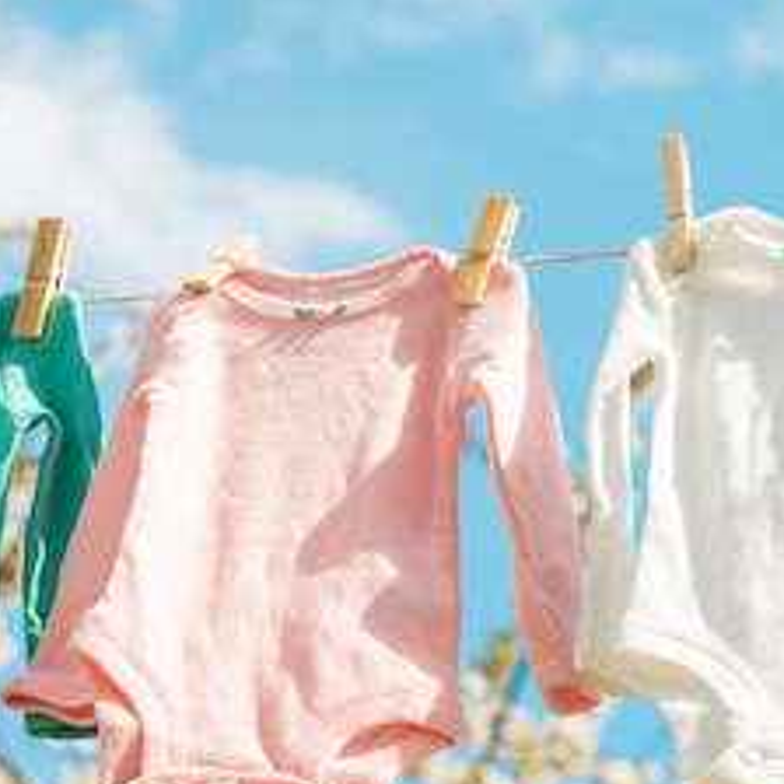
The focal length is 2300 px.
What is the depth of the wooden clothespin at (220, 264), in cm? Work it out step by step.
Edge pixels: (183, 290), (258, 241)
Real size ≈ 11.4 cm
Size in the image = √((258 - 183)² + (290 - 241)²) = 90 px
Depth = focal length × real size / size in the image = 2300 × 11.4 / 90 = 291.3 cm
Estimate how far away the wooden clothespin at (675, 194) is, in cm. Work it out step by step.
Edge pixels: (674, 131), (683, 272)
Real size ≈ 17.0 cm
Size in the image = √((683 - 674)² + (272 - 131)²) = 141 px
Depth = focal length × real size / size in the image = 2300 × 17.0 / 141 = 277.3 cm
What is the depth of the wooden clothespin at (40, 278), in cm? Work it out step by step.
Edge pixels: (57, 215), (29, 340)
Real size ≈ 16.5 cm
Size in the image = √((57 - 29)² + (340 - 215)²) = 128 px
Depth = focal length × real size / size in the image = 2300 × 16.5 / 128 = 296.5 cm
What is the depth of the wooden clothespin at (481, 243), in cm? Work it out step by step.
Edge pixels: (508, 194), (463, 308)
Real size ≈ 14.9 cm
Size in the image = √((508 - 463)² + (308 - 194)²) = 123 px
Depth = focal length × real size / size in the image = 2300 × 14.9 / 123 = 278.6 cm
